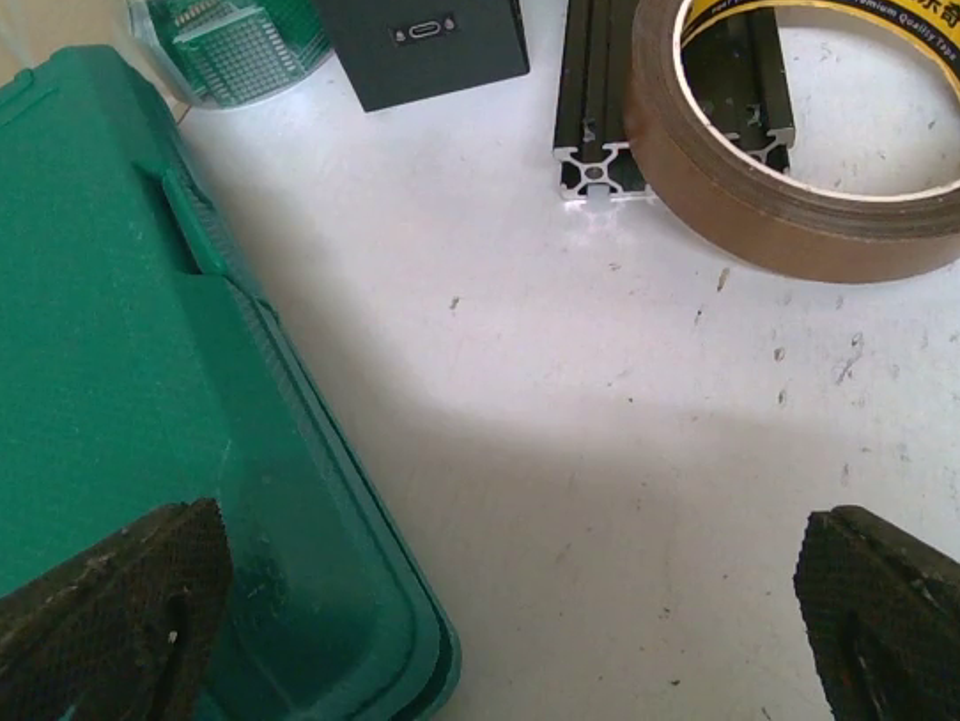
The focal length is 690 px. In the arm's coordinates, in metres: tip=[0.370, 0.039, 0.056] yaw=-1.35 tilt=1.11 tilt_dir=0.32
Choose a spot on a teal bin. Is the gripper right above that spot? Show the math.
Teal bin: pixel (123, 376)
Going straight down, the gripper lands at: (573, 625)
Gap right in the image ≈ -0.085 m
Gap up in the image ≈ 0.042 m
Image right, in the arm's axes = (cos(yaw), sin(yaw)) = (cos(-1.35), sin(-1.35)) = (0.219, -0.976)
Image up, in the arm's axes = (-sin(yaw), cos(yaw)) = (0.976, 0.219)
Move = gap right × image right + gap up × image up = -0.085 × (0.219, -0.976) + 0.042 × (0.976, 0.219) = (0.022, 0.092) m
Goal = tip + move = (0.370, 0.039) + (0.022, 0.092) = (0.392, 0.131) m
Distance to move = √(0.022² + 0.092²) = 0.095 m
Lined up (within 0.02 m)? 0.095 ≥ 0.02, so no
